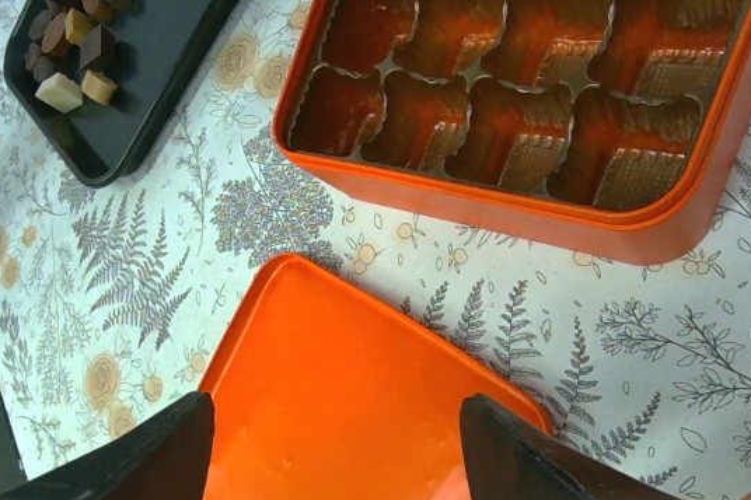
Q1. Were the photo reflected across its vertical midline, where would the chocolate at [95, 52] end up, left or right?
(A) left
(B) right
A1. B

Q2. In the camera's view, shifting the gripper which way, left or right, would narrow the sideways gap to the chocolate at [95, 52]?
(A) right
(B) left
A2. B

